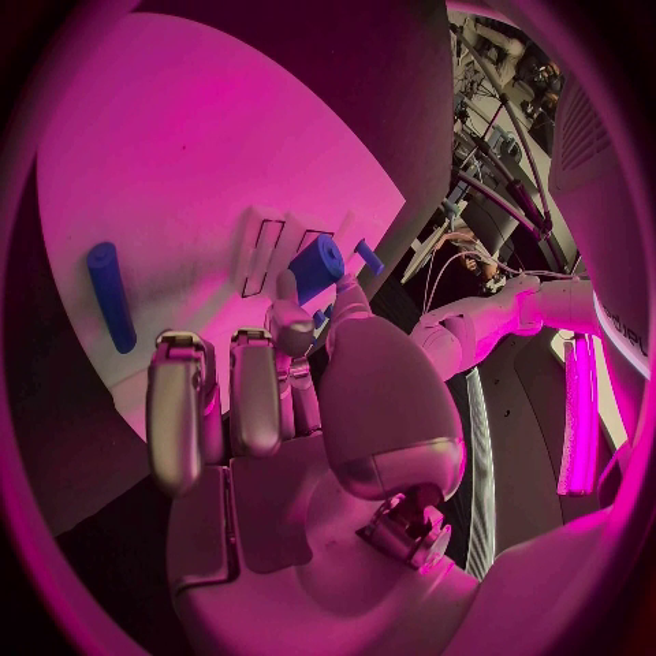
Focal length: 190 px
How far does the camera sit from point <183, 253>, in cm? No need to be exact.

about 8cm

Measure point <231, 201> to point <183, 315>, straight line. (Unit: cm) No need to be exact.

about 7cm

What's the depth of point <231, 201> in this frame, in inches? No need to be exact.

about 3in

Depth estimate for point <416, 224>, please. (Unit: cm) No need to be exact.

about 46cm

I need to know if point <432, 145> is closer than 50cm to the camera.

yes

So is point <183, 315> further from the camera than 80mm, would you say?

yes

